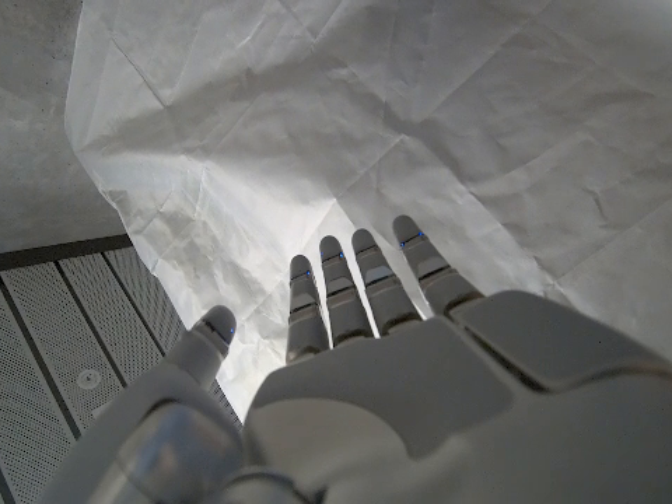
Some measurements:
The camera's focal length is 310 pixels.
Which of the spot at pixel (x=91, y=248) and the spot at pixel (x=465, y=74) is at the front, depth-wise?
spot at pixel (x=465, y=74)
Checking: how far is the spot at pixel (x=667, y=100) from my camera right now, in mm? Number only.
359
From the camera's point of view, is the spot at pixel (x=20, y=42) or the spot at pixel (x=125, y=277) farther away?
spot at pixel (x=125, y=277)
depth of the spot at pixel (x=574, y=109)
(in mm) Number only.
381
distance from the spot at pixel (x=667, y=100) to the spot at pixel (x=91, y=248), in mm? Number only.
1808
